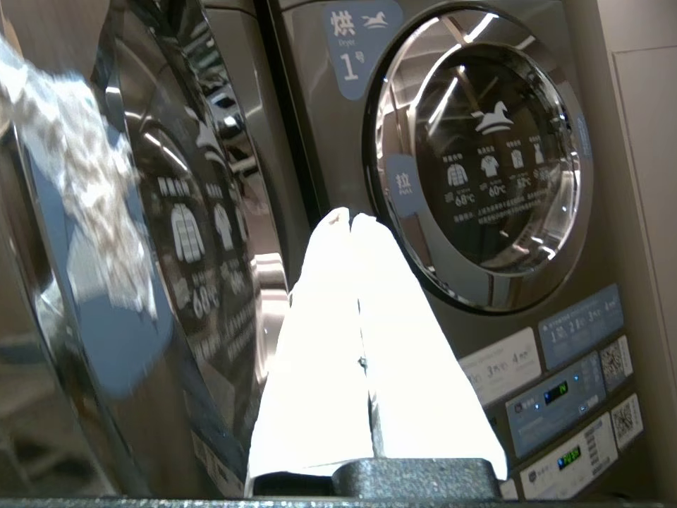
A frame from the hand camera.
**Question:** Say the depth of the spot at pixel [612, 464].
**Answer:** 0.973 m, roughly.

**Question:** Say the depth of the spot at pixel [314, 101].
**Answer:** 0.664 m, roughly.

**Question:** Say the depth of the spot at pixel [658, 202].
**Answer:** 1.039 m, roughly.

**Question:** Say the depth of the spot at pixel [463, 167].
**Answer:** 0.781 m, roughly.

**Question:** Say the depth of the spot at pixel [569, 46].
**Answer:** 0.936 m, roughly.

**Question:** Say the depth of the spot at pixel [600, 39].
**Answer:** 0.942 m, roughly.

